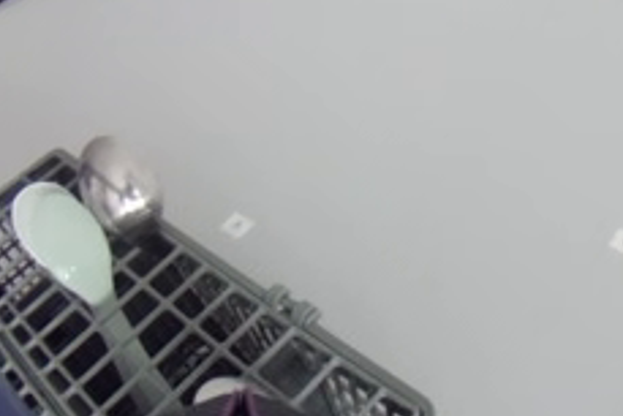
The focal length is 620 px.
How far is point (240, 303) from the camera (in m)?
0.193
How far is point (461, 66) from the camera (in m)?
0.425
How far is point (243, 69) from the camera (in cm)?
49.9
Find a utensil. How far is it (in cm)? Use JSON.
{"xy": [118, 180], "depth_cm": 21.0}
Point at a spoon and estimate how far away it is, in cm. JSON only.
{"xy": [58, 229], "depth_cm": 20.6}
